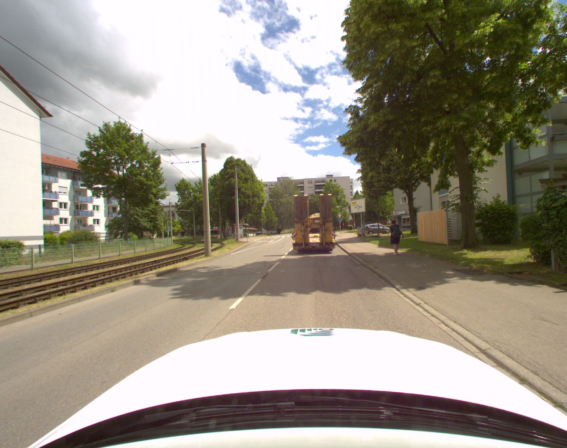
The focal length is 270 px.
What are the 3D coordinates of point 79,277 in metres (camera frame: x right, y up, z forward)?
(-7.48, -1.98, 10.70)

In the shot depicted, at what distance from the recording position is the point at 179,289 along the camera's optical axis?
7.37 meters

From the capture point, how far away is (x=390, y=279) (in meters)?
7.04

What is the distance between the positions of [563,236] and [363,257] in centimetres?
716

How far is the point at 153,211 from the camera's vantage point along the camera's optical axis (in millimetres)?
41708

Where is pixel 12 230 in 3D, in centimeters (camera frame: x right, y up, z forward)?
(-1986, -51, 2185)

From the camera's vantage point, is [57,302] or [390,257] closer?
[57,302]

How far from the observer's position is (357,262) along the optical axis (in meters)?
11.6

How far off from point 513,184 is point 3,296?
2152 centimetres

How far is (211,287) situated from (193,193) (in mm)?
62497

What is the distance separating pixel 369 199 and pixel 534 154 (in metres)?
17.7

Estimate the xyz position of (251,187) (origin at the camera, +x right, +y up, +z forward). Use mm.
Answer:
(-5298, 6257, 46877)

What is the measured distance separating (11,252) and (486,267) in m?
22.8

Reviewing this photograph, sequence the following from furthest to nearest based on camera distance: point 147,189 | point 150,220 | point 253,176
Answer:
point 253,176 → point 150,220 → point 147,189

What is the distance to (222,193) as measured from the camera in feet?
161

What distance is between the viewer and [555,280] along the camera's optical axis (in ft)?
16.8

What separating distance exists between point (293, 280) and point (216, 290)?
2145mm

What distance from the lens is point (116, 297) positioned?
6656 millimetres

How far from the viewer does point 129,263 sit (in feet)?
54.1

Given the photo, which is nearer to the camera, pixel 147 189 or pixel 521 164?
pixel 521 164

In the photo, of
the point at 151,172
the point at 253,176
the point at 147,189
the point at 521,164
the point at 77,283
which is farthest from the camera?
the point at 253,176

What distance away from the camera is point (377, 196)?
95.0 ft

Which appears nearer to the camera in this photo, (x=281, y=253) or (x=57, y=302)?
(x=57, y=302)
